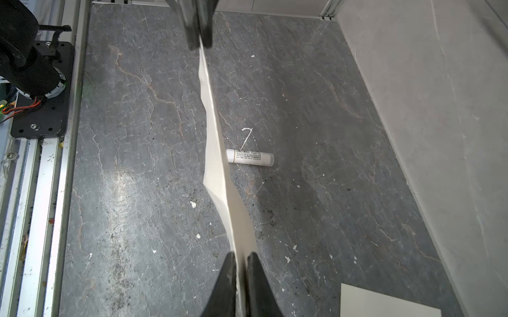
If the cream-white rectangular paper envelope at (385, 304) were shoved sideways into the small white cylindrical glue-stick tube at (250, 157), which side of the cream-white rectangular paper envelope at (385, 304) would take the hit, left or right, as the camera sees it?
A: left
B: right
A
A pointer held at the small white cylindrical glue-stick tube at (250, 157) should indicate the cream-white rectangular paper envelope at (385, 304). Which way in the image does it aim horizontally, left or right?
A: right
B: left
A
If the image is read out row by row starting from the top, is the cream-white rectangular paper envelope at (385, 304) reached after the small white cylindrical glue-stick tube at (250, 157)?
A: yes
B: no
A
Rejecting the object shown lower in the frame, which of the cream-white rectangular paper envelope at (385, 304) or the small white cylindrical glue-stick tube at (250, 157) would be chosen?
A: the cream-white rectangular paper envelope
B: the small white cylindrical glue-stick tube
B
